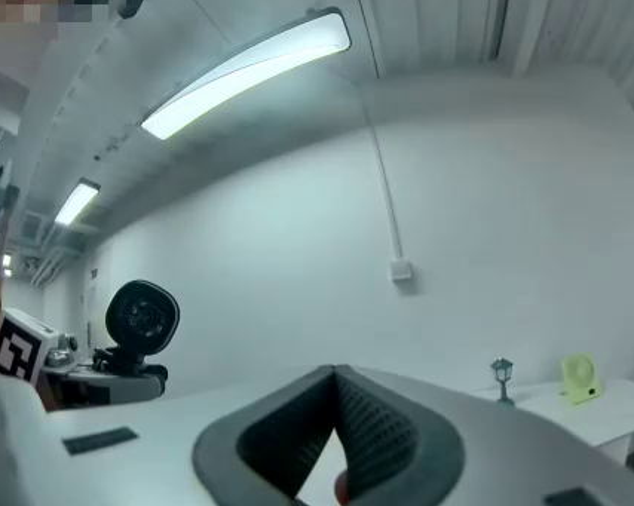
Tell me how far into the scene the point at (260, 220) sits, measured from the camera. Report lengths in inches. 53.5 inches
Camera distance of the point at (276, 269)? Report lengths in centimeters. 124.0 centimeters
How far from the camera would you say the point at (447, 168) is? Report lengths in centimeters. 98.4 centimeters
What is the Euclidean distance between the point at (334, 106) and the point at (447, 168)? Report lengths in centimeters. 85.4 centimeters
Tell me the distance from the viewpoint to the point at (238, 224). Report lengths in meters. 1.425 meters
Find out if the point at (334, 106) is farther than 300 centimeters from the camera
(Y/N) N
